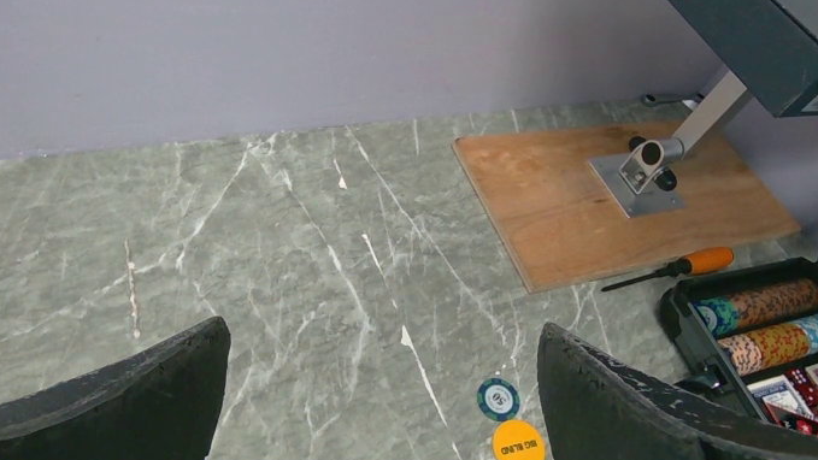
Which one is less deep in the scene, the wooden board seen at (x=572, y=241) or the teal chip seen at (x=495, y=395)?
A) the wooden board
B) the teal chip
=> B
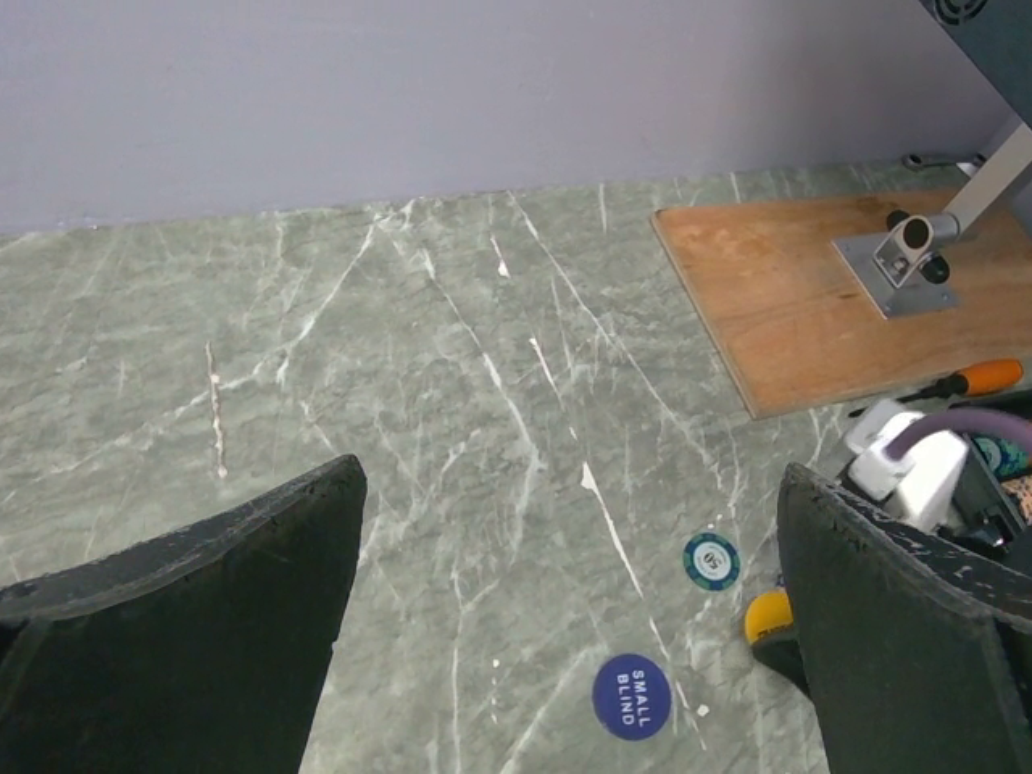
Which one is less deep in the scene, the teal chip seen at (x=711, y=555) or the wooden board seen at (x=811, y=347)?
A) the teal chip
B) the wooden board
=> A
